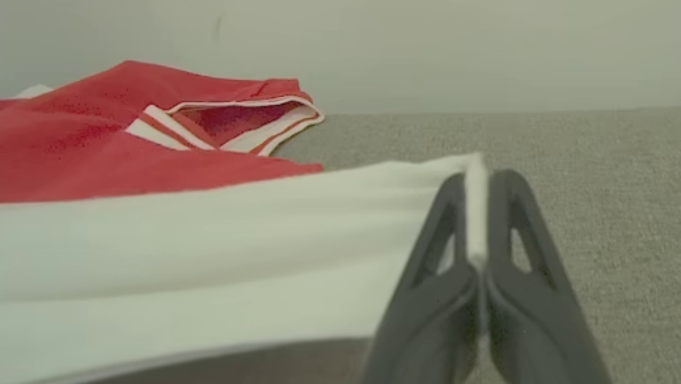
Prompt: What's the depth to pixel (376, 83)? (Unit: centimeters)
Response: Around 51.7 centimeters.

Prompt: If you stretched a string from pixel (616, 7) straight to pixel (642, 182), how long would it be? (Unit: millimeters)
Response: Estimated: 241 millimeters.

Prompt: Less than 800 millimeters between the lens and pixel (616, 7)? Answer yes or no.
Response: Yes

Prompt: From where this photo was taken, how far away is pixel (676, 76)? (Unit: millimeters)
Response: About 456 millimeters from the camera.

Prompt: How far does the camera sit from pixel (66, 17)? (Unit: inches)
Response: Depth: 21.3 inches.

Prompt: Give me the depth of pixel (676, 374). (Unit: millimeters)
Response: 170 millimeters from the camera.

